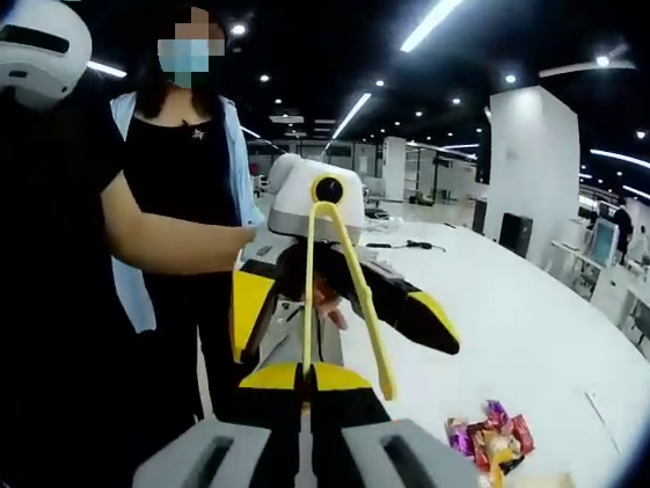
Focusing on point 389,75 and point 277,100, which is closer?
point 389,75

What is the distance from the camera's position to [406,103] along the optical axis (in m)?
3.84

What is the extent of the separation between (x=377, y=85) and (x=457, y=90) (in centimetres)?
132.5

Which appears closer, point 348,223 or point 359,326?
point 348,223

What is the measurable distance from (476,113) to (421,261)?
4.21 m

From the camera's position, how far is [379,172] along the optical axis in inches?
213.29

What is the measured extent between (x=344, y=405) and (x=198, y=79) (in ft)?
2.15

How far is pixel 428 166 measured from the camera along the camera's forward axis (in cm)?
536.9

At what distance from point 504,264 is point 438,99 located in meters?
3.68

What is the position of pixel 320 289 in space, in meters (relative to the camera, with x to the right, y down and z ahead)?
(-0.004, 0.040, 0.212)

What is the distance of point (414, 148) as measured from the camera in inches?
208.10

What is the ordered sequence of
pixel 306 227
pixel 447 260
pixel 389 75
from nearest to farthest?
pixel 306 227, pixel 447 260, pixel 389 75

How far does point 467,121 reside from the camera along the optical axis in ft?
12.52

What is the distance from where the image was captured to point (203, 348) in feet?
2.18

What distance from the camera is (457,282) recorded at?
78.8 centimetres

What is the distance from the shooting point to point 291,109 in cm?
463.6

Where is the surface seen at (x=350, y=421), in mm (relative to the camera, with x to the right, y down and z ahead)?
(9, 55, 61)

